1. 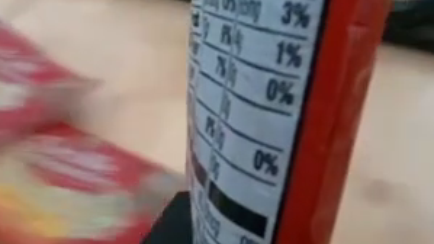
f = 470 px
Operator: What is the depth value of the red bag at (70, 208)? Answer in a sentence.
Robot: It's roughly 26.3 centimetres from the lens.
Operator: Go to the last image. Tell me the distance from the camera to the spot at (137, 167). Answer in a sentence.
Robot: The camera is 30.0 centimetres from the spot at (137, 167).
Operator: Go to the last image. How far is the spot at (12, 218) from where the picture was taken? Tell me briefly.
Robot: Maybe 24.9 centimetres.
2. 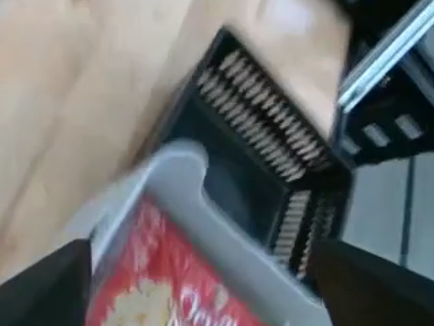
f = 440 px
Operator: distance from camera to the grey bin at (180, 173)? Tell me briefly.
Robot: Close to 20.3 centimetres.
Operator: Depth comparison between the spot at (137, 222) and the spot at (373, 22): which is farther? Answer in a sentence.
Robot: My answer is the spot at (373, 22).
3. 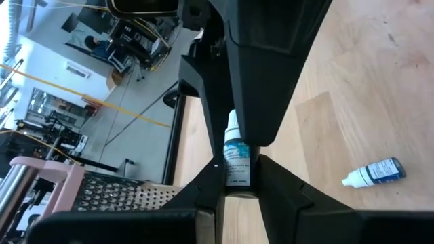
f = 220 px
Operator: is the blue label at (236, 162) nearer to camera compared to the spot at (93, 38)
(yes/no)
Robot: Yes.
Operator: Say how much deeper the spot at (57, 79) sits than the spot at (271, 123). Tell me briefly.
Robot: 454.6 centimetres farther.
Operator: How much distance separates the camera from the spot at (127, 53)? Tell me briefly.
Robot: Approximately 444.4 centimetres.
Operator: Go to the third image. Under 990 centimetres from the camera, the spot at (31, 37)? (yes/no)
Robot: Yes.
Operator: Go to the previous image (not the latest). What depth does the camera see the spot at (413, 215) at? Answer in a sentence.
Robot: The spot at (413, 215) sits about 228.8 centimetres away.
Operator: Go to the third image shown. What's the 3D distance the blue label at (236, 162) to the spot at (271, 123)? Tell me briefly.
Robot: About 2.5 centimetres apart.
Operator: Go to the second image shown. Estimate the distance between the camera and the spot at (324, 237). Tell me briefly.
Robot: Approximately 31.5 centimetres.
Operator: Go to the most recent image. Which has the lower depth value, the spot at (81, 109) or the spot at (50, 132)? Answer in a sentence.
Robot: The spot at (50, 132) is closest.
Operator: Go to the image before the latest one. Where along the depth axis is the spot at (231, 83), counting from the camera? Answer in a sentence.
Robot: Its depth is about 30.2 centimetres.
